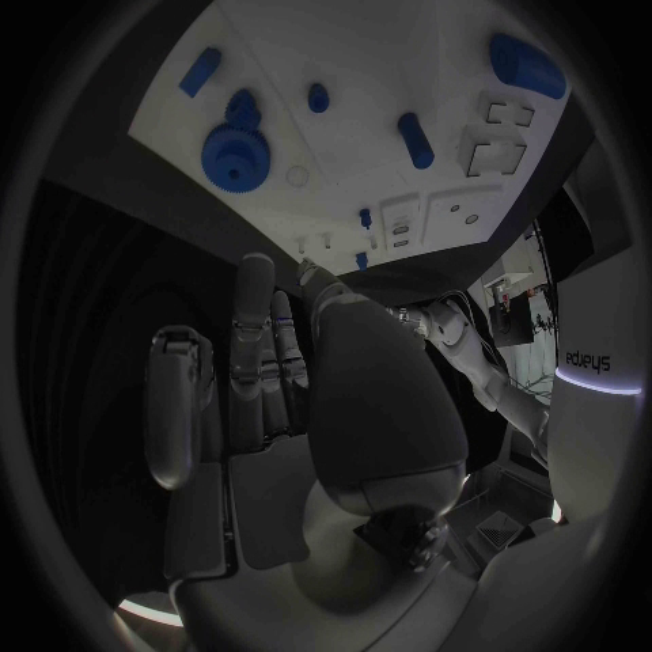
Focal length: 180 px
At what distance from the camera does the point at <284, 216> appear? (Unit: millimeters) 215 millimeters.
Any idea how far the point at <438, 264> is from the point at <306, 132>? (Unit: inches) 15.7 inches.
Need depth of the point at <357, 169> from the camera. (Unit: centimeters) 14.5 centimeters.
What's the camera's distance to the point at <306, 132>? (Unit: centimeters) 10.9 centimeters.
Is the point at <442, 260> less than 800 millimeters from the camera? Yes.
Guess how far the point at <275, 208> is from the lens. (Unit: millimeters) 199 millimeters.
